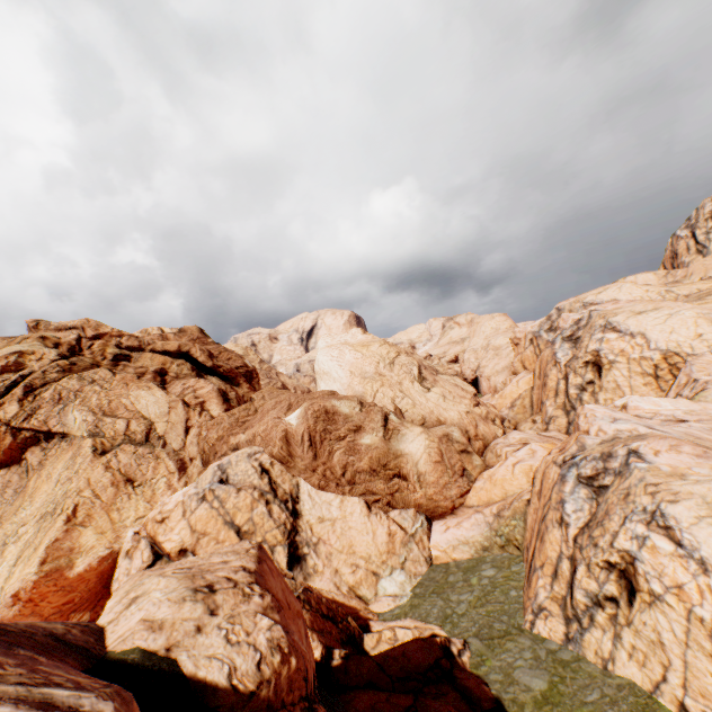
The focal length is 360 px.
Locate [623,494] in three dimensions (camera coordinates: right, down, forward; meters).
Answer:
(10.97, 5.69, 14.80)

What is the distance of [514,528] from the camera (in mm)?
24099

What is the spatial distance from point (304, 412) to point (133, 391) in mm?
17873

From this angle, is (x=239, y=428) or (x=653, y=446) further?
(x=239, y=428)

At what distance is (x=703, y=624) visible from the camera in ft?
36.5

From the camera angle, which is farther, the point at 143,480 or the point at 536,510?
the point at 143,480

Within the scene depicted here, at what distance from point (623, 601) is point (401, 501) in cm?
1712

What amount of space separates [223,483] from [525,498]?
833 inches

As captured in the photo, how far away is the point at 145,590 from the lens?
24.2 ft

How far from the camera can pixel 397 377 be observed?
127ft

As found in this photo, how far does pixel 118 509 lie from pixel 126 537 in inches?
91.5

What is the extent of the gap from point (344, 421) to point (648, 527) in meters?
21.2

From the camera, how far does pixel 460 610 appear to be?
19.7 meters

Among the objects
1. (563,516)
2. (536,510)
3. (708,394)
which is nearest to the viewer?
(563,516)

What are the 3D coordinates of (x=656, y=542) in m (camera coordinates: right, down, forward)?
(10.65, 6.65, 12.80)

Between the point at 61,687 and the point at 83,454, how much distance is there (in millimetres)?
32881

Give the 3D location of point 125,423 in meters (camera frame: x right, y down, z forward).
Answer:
(-20.84, 6.13, 32.49)

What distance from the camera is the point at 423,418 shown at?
118ft

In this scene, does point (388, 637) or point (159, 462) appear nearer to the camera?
point (388, 637)

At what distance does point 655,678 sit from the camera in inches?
481

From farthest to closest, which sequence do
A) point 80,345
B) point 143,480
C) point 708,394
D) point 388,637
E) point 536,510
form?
point 80,345
point 143,480
point 708,394
point 536,510
point 388,637

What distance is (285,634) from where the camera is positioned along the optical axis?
647cm

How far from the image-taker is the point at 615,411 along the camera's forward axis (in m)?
21.3
